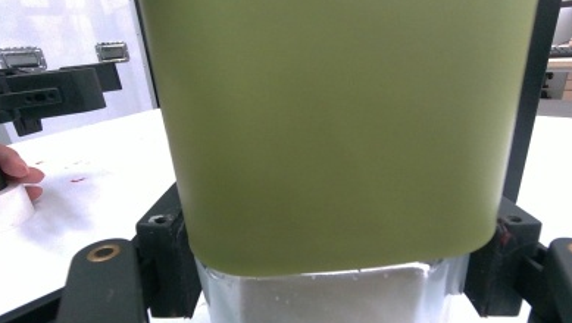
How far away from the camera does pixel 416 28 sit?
0.114 ft

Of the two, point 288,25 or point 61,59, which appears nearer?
point 288,25

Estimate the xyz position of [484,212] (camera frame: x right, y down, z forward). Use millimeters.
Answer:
(28, 7, 44)

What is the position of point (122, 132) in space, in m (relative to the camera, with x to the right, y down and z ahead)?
(-0.226, -0.040, 0.448)

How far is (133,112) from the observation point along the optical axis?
5.984ft

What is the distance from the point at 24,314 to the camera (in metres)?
0.060

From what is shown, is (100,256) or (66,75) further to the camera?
(66,75)

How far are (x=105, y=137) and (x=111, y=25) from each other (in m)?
1.564

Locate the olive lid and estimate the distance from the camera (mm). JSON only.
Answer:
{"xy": [335, 124], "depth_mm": 38}

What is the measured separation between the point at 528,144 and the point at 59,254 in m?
0.282

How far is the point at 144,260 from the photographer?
0.070 meters

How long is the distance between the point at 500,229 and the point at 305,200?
0.171 ft

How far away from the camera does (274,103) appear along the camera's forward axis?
42mm

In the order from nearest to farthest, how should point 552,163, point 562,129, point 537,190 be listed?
point 537,190
point 552,163
point 562,129

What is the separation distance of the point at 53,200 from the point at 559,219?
0.356 m

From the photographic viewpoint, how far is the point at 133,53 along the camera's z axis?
1.772 meters

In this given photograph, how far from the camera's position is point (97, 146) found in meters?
0.398

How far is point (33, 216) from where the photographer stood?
238mm
